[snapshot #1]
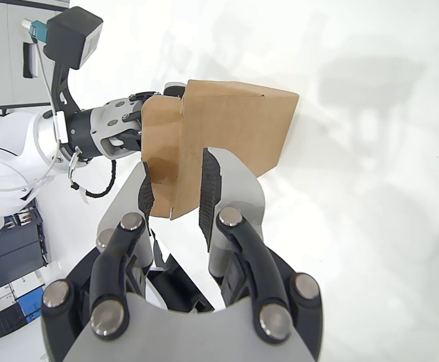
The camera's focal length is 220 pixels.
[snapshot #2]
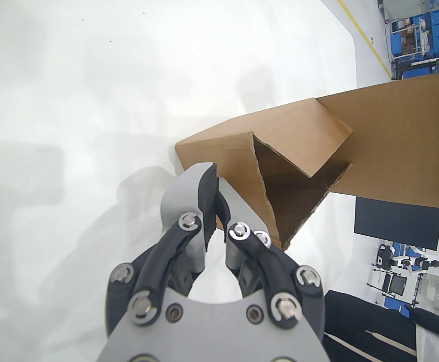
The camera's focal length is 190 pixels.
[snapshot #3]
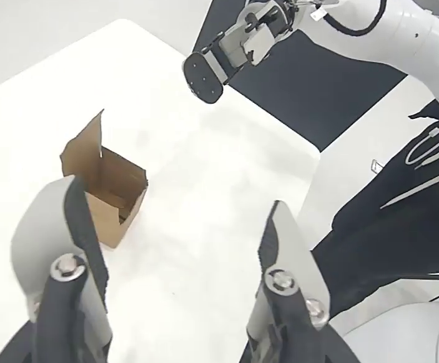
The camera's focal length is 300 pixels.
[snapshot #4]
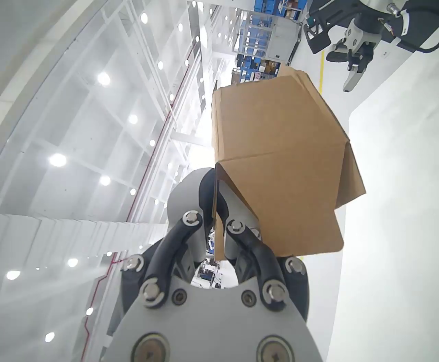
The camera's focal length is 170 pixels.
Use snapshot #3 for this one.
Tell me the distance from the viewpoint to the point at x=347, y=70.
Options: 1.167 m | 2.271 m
1.167 m
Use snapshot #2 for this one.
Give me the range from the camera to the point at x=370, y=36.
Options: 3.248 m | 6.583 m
3.248 m
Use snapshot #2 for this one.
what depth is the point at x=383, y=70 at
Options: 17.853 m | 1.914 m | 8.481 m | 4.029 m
4.029 m
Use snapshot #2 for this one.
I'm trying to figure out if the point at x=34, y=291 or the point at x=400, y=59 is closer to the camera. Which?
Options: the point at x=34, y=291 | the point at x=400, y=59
the point at x=34, y=291
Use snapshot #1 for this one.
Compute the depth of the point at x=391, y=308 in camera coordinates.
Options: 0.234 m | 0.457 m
0.234 m
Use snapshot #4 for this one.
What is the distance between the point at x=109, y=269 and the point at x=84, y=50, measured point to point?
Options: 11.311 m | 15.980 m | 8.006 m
8.006 m
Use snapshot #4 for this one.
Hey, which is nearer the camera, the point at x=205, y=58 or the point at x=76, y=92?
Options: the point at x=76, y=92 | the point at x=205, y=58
the point at x=76, y=92
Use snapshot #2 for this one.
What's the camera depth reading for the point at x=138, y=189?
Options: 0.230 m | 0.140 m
0.140 m
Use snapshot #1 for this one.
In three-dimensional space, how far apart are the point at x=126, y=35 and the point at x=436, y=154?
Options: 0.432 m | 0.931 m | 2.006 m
0.432 m
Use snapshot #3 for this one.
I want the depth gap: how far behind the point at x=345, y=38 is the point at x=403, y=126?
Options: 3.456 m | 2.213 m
2.213 m
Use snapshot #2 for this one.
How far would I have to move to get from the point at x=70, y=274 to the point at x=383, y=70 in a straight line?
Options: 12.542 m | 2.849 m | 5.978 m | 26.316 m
5.978 m
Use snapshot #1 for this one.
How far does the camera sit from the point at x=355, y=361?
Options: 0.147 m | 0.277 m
0.277 m
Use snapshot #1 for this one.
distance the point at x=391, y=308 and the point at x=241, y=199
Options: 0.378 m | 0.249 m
0.249 m
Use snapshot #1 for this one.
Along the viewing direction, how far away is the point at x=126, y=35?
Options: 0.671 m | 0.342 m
0.342 m
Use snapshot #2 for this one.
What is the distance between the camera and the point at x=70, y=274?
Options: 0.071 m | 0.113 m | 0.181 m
0.113 m
